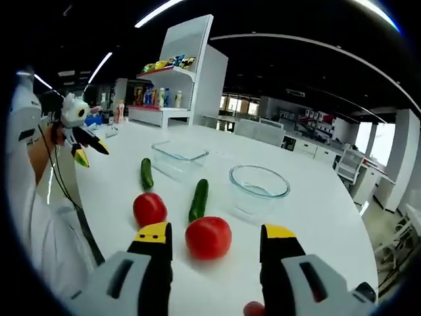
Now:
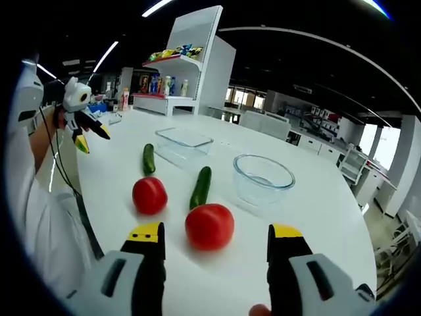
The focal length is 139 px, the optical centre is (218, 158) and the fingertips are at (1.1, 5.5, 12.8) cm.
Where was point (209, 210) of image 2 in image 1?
[207, 222]
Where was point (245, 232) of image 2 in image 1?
[242, 241]
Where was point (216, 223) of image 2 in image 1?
[214, 234]
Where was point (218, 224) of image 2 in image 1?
[216, 235]
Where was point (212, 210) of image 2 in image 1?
[210, 222]
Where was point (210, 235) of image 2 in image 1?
[209, 245]
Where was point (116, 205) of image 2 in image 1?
[118, 219]
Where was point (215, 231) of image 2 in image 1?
[213, 242]
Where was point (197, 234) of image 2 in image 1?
[196, 245]
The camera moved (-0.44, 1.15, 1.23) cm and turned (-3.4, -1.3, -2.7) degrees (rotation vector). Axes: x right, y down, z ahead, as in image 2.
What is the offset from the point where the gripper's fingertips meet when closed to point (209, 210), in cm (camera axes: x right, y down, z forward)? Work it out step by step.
In image 1: (207, 222)
Lens distortion: small
Corrected for the turn = (207, 222) rotated by (3.4, 1.3, 2.7) degrees = (208, 212)
Parallax in y = 212 - 210 = 2 px, too small to triangulate
Estimated depth ≈ 18.2 cm
Right of the camera ≈ -1.2 cm
Down from the camera ≈ 7.2 cm
From the fingertips = (right, down, depth) - fingertips = (-1.2, 7.2, 18.2) - (1.1, 5.5, 12.8) = (-2.3, 1.7, 5.4) cm
If I closed now, would that point be between the fingertips? no
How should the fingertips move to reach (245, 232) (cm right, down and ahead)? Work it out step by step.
In image 1: (242, 241)
Lens distortion: too large to triangulate
Estimated depth ≈ 22.8 cm
Right of the camera ≈ 5.0 cm
Down from the camera ≈ 13.7 cm
From the fingertips = (right, down, depth) - fingertips = (5.0, 13.7, 22.8) - (1.1, 5.5, 12.8) = (3.9, 8.2, 10.0) cm
If I closed now, would that point be between the fingertips? no
